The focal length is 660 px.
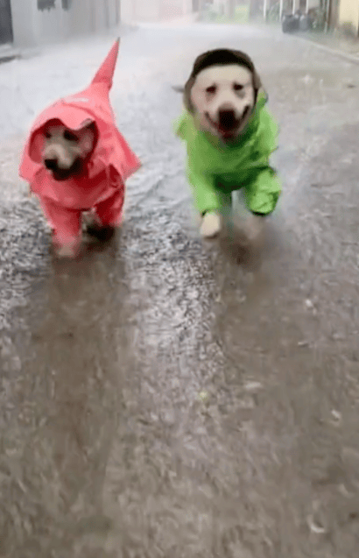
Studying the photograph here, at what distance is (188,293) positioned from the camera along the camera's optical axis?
2463 millimetres

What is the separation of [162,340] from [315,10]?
1950cm

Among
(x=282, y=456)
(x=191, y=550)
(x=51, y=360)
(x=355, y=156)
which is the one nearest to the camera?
(x=191, y=550)

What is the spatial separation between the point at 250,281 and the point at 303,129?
3.29 meters

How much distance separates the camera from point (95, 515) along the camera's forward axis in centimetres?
144

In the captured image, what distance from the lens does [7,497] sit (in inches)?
58.9

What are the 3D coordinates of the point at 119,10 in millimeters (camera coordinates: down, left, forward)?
(-11115, 2487, 26911)

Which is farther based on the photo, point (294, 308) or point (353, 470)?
point (294, 308)

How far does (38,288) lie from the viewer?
252 centimetres

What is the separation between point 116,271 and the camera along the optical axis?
2.66m

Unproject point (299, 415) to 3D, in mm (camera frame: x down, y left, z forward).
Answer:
(358, -313, 1755)

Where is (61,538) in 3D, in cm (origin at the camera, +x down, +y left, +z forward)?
(54, 24, 138)

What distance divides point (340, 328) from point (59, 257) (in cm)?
122

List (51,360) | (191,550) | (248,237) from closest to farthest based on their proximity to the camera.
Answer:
(191,550) → (51,360) → (248,237)

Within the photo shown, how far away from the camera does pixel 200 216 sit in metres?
3.25

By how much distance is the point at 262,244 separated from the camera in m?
2.90

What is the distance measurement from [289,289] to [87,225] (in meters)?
1.10

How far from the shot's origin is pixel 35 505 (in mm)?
1470

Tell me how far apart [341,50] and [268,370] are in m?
11.9

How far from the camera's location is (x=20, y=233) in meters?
3.11

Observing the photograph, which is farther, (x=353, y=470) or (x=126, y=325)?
(x=126, y=325)

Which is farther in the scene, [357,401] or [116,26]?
[116,26]

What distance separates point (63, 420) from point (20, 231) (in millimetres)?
1571
